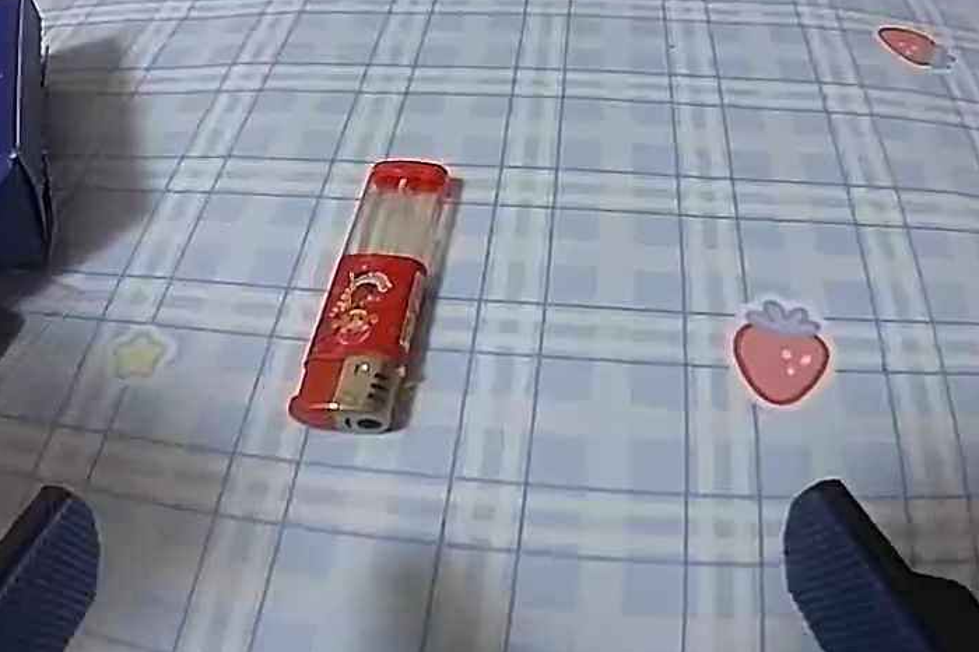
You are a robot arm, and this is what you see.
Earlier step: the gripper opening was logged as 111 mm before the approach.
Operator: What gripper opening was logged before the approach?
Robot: The gripper opening was logged as 111 mm.
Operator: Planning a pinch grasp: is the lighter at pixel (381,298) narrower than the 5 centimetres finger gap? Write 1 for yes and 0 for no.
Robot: 1
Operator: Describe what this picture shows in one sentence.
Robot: A red lighter with a clear end lies on a blue-and-white checked cloth printed with strawberries and a star, with dark gripper fingers at the lower edges and part of a blue object at the left.
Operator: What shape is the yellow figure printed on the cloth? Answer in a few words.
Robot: A five-pointed star
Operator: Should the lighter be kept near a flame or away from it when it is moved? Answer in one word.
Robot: Away
